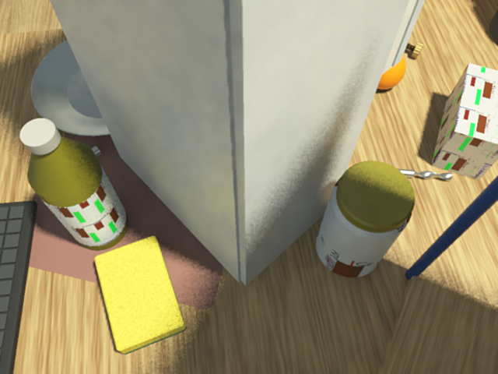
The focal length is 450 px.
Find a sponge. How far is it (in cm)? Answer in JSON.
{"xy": [138, 295], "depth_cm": 49.7}
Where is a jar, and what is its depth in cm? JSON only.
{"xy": [364, 217], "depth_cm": 41.6}
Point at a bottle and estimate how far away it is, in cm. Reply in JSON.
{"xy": [74, 186], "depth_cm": 43.0}
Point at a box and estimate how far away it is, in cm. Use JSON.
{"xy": [470, 125], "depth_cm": 54.7}
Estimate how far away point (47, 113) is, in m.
0.628
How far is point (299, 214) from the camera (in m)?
0.486
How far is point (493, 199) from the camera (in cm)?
35.3
